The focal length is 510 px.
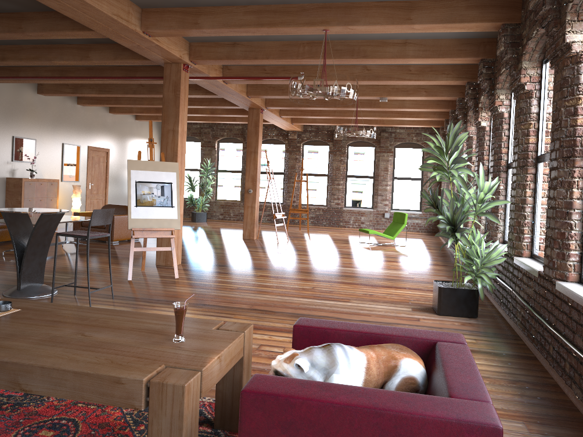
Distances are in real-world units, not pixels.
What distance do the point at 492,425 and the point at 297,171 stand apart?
1528cm

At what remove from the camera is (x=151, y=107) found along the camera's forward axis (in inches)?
554

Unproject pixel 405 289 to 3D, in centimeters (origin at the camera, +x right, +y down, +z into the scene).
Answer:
(153, 94, 693)

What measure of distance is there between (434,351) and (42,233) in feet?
15.2

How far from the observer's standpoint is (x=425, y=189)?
16.0 meters

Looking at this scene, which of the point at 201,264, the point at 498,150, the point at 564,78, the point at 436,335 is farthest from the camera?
the point at 201,264

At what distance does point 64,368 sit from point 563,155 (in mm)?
3666

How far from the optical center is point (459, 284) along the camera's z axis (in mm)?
5696

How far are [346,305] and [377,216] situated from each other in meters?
10.7

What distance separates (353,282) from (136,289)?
2918 mm

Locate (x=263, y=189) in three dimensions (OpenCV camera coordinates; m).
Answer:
(-0.92, -0.97, 17.18)

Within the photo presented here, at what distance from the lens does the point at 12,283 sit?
613 centimetres

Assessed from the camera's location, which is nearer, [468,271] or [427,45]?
[468,271]

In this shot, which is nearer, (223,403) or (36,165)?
(223,403)

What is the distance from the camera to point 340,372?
7.10 feet

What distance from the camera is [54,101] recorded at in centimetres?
1209

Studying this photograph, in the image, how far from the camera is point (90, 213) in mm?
10774

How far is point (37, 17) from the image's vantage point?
6.47 metres

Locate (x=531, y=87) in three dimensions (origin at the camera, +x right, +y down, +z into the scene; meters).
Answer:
(2.44, -1.34, 5.19)

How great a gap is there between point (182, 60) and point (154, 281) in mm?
3241

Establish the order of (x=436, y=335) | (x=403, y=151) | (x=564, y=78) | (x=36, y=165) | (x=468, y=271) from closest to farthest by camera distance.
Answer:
(x=436, y=335) < (x=564, y=78) < (x=468, y=271) < (x=36, y=165) < (x=403, y=151)

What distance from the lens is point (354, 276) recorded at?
25.4ft

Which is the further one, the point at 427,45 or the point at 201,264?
the point at 201,264
